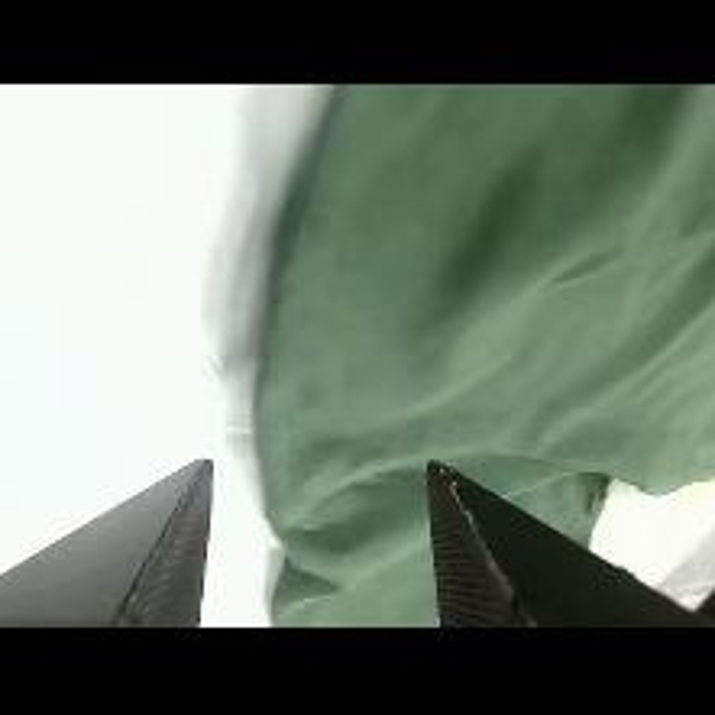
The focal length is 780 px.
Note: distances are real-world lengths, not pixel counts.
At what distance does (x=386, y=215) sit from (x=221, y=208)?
0.146ft

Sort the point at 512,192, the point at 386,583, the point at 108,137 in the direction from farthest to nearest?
the point at 386,583
the point at 512,192
the point at 108,137

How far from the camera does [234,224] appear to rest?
0.185 meters

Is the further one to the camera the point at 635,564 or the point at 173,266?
the point at 635,564

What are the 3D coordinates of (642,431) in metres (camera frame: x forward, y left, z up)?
(0.372, -0.134, -0.035)

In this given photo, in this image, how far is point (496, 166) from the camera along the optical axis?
21.4 centimetres

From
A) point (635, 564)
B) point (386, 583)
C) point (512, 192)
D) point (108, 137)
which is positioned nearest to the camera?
point (108, 137)

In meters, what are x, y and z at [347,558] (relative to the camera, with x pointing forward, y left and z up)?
(0.292, 0.004, -0.076)

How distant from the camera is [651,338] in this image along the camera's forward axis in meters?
0.322

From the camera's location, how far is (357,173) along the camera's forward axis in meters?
0.186

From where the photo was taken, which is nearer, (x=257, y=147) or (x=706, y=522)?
(x=257, y=147)

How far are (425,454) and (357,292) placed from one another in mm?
88

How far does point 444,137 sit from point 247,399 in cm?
9.3

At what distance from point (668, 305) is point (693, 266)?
0.76 inches

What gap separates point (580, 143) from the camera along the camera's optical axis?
0.229 metres

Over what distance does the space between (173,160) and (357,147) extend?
1.69 inches

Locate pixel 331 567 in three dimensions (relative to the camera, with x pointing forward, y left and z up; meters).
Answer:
(0.292, 0.010, -0.079)

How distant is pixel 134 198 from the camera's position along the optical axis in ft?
0.550

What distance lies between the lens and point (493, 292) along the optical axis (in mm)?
248

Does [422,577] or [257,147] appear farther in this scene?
[422,577]

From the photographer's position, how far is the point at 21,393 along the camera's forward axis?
18.6 centimetres

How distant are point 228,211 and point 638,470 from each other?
0.280 m

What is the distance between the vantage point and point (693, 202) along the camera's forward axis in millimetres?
287
